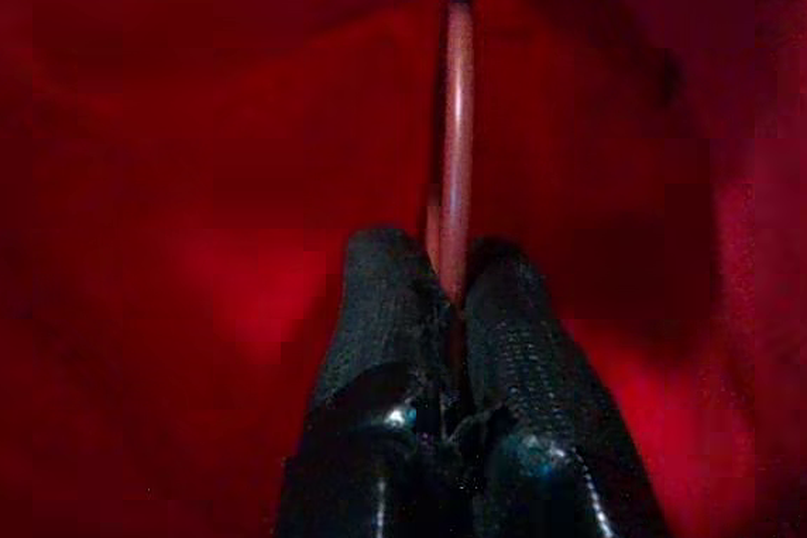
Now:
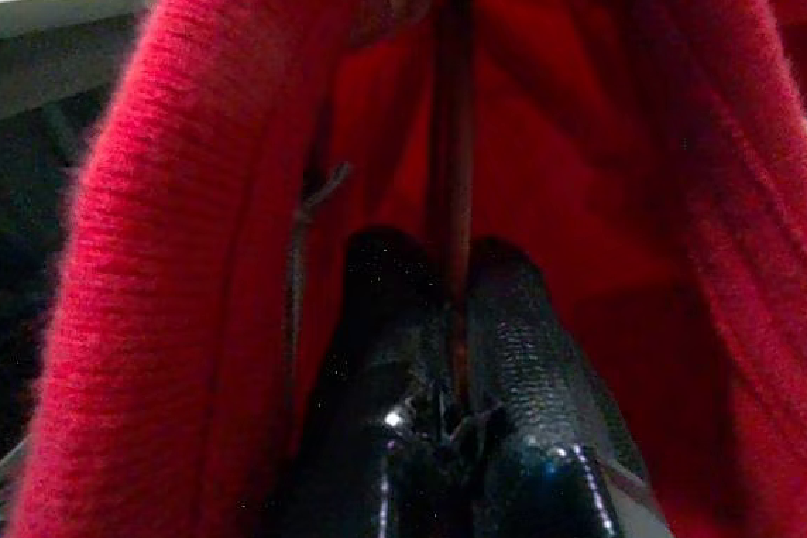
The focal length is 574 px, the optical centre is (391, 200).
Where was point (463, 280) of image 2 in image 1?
moved
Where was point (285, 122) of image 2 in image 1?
moved
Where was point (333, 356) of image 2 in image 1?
on the gripper
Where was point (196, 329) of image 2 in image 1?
moved
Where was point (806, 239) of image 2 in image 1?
moved
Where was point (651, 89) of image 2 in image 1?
moved
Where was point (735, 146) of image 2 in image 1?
moved
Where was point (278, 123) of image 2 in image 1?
moved
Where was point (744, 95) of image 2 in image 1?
moved
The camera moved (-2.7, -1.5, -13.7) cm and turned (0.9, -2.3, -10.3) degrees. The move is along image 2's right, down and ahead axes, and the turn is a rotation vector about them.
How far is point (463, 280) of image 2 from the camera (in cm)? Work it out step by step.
In image 1: it moved, so can't triangulate
Depth by eye ≈ 8.3 cm
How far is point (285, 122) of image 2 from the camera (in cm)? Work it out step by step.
In image 1: it moved, so can't triangulate
Depth by eye ≈ 6.2 cm
